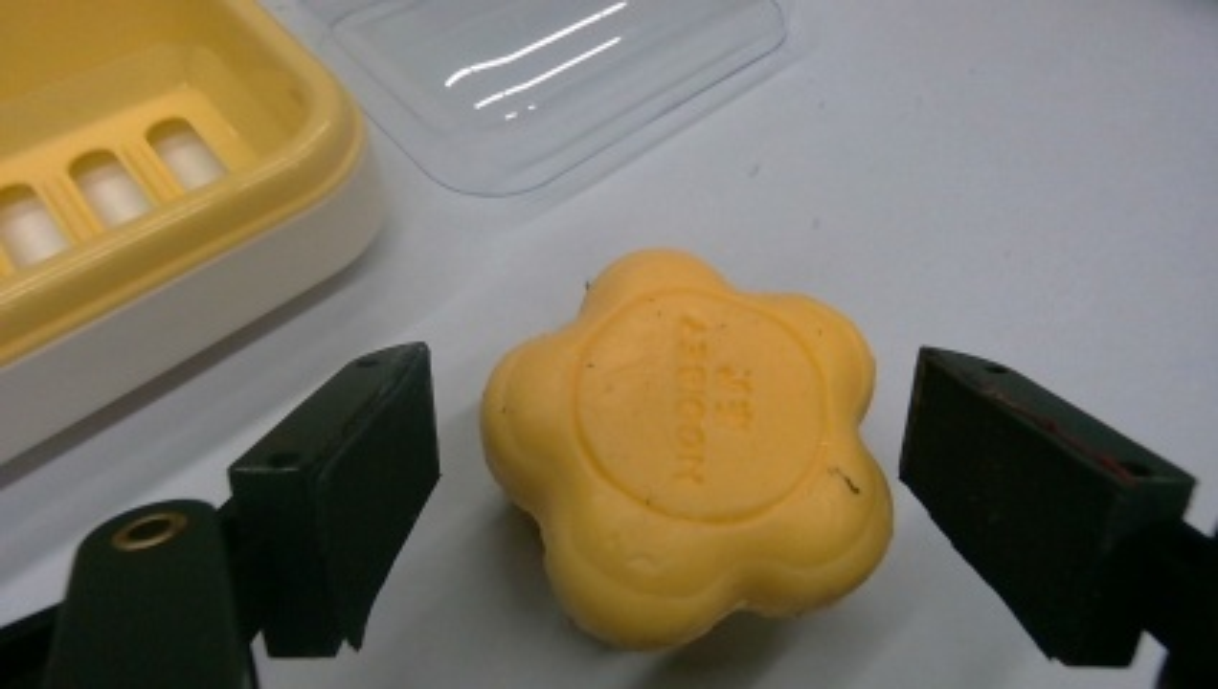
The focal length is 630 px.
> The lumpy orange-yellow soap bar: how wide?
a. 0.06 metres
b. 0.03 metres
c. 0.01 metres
a. 0.06 metres
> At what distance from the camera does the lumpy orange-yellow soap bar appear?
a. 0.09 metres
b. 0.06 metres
a. 0.09 metres
